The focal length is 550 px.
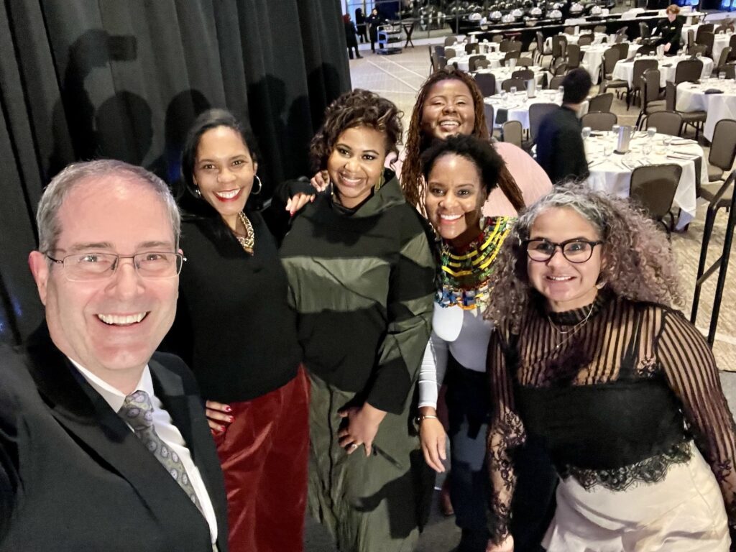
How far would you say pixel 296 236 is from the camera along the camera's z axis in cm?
175

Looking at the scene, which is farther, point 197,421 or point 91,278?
point 197,421

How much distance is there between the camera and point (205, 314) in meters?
1.56

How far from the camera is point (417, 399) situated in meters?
1.88

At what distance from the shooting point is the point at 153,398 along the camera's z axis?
1.12 meters

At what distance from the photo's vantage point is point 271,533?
197 centimetres

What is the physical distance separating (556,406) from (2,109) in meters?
1.66

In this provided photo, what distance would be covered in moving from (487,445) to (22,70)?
1.70 metres

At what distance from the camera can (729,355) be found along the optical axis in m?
3.28

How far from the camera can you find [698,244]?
470 cm

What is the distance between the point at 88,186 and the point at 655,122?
5.88 m

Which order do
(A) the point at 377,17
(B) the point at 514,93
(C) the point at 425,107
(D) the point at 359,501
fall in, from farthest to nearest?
(A) the point at 377,17 > (B) the point at 514,93 > (C) the point at 425,107 > (D) the point at 359,501

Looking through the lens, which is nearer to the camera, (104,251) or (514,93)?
(104,251)

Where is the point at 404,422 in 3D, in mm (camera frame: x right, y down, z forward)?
(123, 497, 1862)

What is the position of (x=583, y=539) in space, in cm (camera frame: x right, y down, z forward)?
(58, 70, 147)

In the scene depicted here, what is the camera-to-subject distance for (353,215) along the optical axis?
1689 mm

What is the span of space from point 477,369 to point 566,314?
408 millimetres

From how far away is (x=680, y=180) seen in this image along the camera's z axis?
14.9 ft

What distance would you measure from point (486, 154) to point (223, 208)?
0.81 metres

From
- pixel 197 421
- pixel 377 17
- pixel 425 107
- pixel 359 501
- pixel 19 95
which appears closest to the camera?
pixel 197 421

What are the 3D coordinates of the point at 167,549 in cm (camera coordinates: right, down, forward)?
(-33, 44, 89)

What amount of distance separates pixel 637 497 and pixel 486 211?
112cm

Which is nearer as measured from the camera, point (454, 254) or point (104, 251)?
point (104, 251)
